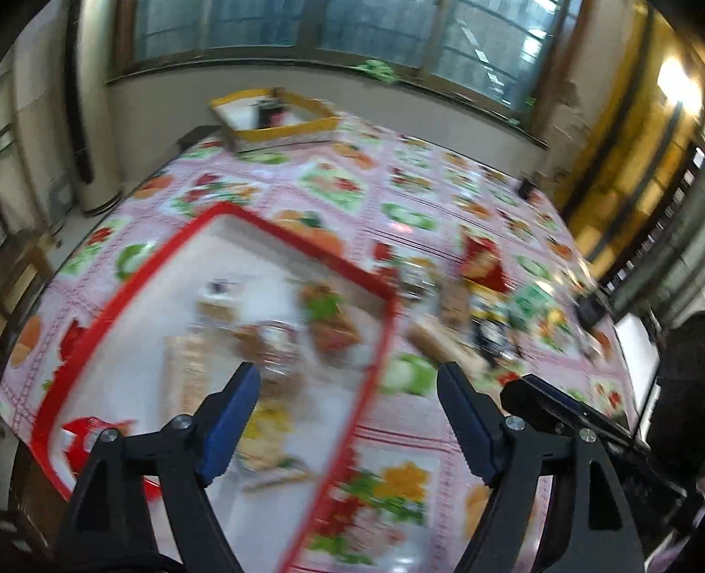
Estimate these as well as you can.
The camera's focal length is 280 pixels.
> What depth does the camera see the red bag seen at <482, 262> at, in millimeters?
308 millimeters, roughly.
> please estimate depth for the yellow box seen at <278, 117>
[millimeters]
Close to 402 millimeters.
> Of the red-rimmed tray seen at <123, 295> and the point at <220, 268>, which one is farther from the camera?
The more distant is the point at <220, 268>.
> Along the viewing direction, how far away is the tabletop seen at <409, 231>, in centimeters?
Looks like 37.6 centimeters.
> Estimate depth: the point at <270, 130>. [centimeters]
Close to 35.6 centimeters.
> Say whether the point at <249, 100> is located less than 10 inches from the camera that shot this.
no
